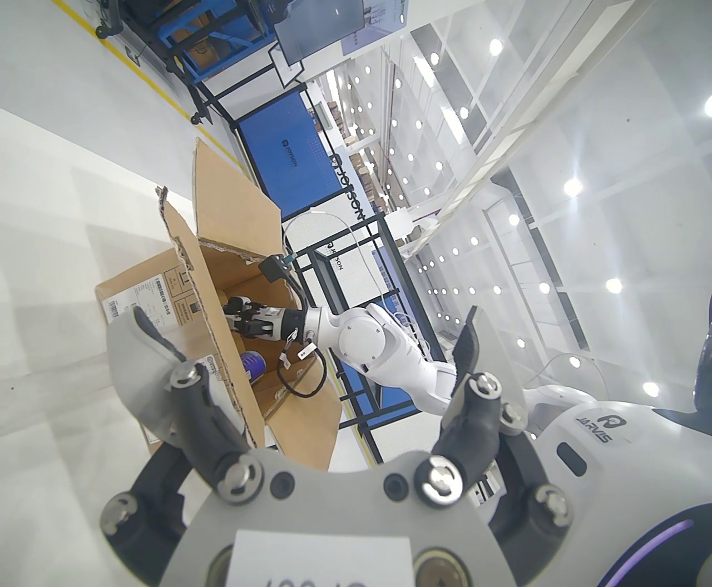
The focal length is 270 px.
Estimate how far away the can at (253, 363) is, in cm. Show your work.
Real span ≈ 5.3 cm
Endpoints: (249, 351), (259, 376)
Span in the image = √((259 − 249)² + (376 − 351)²) = 27 px
Distance = focal length × real span ÷ span in the image = 270 × 5.3 ÷ 27 = 53.0 cm
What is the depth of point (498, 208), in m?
4.805
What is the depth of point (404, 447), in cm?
323.6
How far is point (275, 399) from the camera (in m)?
0.360
